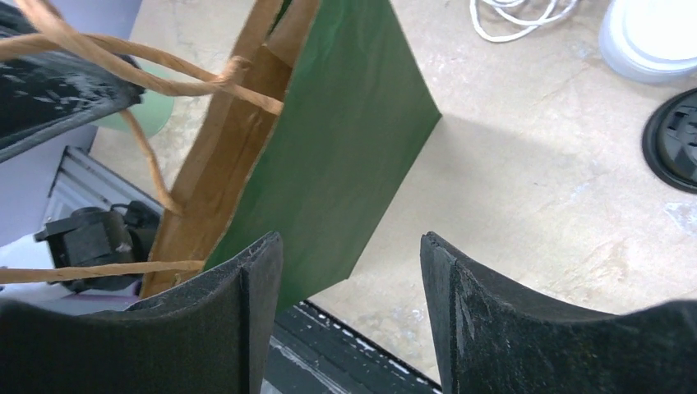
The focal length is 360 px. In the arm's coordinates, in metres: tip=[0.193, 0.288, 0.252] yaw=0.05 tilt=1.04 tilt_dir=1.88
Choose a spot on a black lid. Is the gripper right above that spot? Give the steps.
Black lid: pixel (669, 144)
Spot straight below the gripper: (445, 237)
Gap right in the picture ≈ 0.184 m
Gap up in the picture ≈ 0.077 m
Picture right, in the arm's axes = (cos(yaw), sin(yaw)) = (cos(0.05), sin(0.05)) = (0.999, 0.050)
Picture up, in the arm's axes = (-sin(yaw), cos(yaw)) = (-0.050, 0.999)
Move = gap right × picture right + gap up × picture up = 0.184 × (0.999, 0.050) + 0.077 × (-0.050, 0.999) = (0.180, 0.086) m
Target = tip + move = (0.193, 0.288) + (0.180, 0.086) = (0.373, 0.374) m
Distance to move = √(0.180² + 0.086²) = 0.199 m
Lined up (within 0.02 m)? 0.199 ≥ 0.02, so no
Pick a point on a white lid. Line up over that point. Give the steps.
White lid: pixel (659, 20)
Spot straight below the gripper: (445, 237)
Gap right in the picture ≈ 0.175 m
Gap up in the picture ≈ 0.169 m
Picture right, in the arm's axes = (cos(yaw), sin(yaw)) = (cos(0.05), sin(0.05)) = (0.999, 0.050)
Picture up, in the arm's axes = (-sin(yaw), cos(yaw)) = (-0.050, 0.999)
Move = gap right × picture right + gap up × picture up = 0.175 × (0.999, 0.050) + 0.169 × (-0.050, 0.999) = (0.166, 0.178) m
Target = tip + move = (0.193, 0.288) + (0.166, 0.178) = (0.359, 0.466) m
Distance to move = √(0.166² + 0.178²) = 0.243 m
Lined up before moving (within 0.02 m)? 0.243 ≥ 0.02, so no
